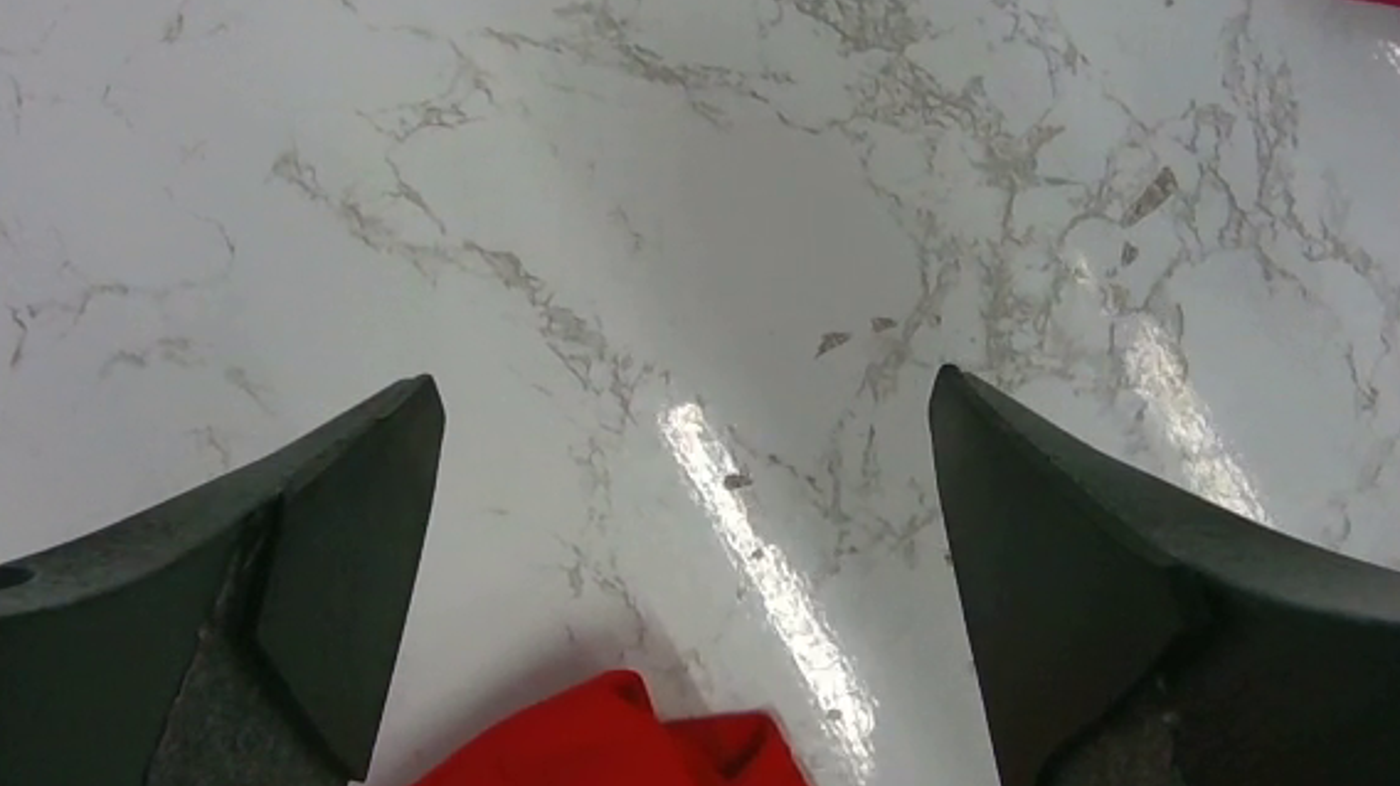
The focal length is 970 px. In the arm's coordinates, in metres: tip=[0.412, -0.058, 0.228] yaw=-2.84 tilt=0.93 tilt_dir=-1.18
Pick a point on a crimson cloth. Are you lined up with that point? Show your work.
Crimson cloth: pixel (582, 779)
Going straight down, the gripper lands at: (759, 356)
Error right in the image ≈ -0.057 m
Error up in the image ≈ -0.137 m
Image right, in the arm's axes = (cos(yaw), sin(yaw)) = (cos(-2.84), sin(-2.84)) = (-0.955, -0.297)
Image up, in the arm's axes = (-sin(yaw), cos(yaw)) = (0.297, -0.955)
Move = error right · image right + error up · image up = -0.057 · (-0.955, -0.297) + (-0.137) · (0.297, -0.955) = (0.014, 0.148) m
New position = tip + move = (0.412, -0.058) + (0.014, 0.148) = (0.426, 0.090) m
Distance to move = √(0.014² + 0.148²) = 0.149 m
Lined up (within 0.02 m)? 0.149 ≥ 0.02, so no
